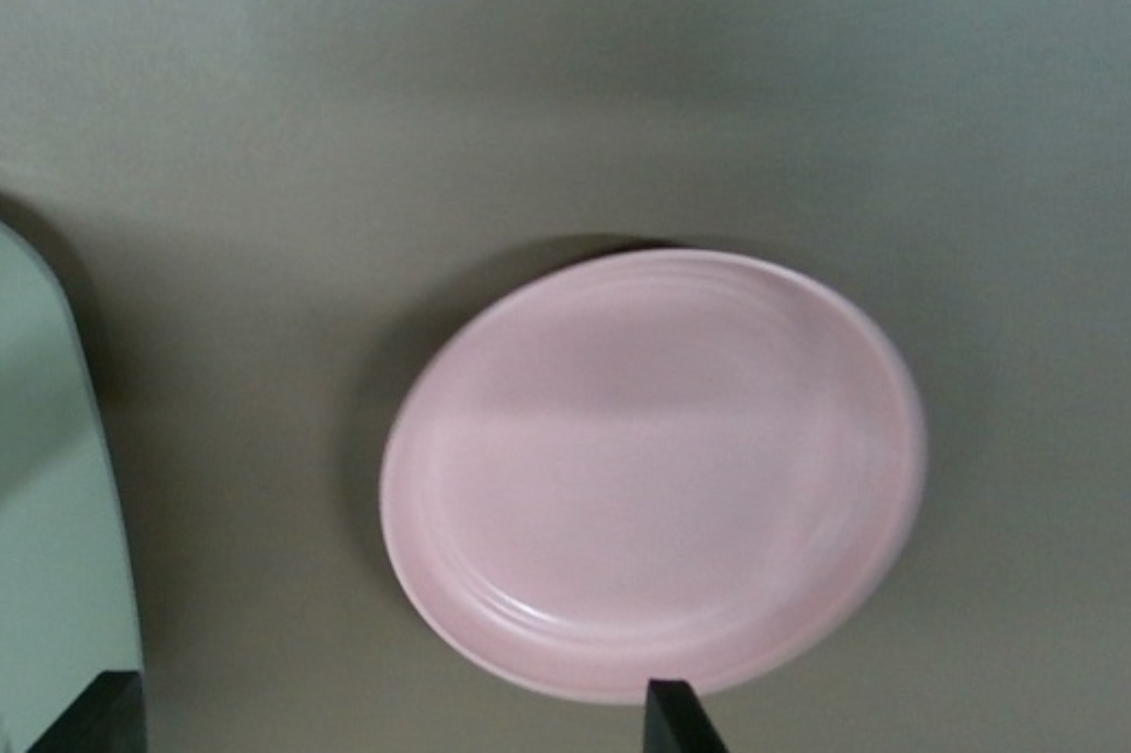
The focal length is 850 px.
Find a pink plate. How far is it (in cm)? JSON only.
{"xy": [650, 476], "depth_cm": 33.3}
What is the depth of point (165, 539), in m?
0.349
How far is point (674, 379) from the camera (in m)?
0.314
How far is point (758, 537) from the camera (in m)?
0.346
